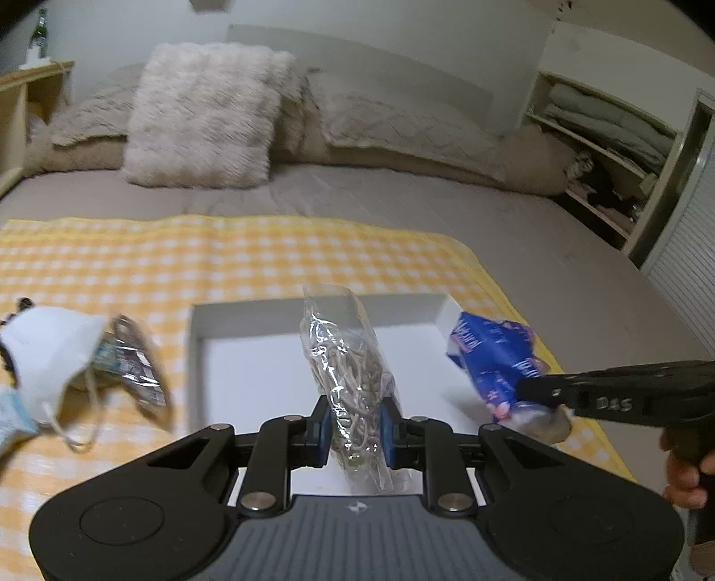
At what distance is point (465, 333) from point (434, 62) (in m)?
1.332

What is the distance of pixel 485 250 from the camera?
687 mm

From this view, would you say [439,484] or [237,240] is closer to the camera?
[439,484]

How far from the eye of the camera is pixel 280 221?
1.806 ft

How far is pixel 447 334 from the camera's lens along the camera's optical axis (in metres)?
0.427

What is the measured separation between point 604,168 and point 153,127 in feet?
5.917

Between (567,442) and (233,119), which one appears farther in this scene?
(233,119)

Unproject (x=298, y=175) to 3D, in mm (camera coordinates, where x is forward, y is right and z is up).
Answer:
(763, -143, 378)

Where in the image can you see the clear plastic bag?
[353, 380]

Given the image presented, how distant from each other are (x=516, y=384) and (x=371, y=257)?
376 millimetres

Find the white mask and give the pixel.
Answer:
(49,357)

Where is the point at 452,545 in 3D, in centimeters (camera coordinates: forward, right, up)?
(4.8, 1.7, -3.8)

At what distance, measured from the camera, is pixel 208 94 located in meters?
0.521

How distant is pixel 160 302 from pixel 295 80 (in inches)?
34.15

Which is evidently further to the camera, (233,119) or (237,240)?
(233,119)

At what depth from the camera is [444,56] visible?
993 millimetres

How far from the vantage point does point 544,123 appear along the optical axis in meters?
1.203

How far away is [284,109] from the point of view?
728mm

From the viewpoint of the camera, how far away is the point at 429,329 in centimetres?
44.0
